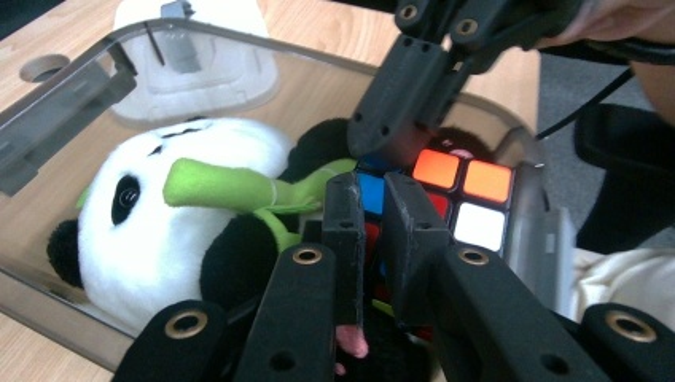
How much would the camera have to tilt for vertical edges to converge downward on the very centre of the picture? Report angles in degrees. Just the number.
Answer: 34
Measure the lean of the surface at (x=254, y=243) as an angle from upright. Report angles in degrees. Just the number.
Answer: 56
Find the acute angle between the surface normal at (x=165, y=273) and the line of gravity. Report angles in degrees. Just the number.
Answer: 27
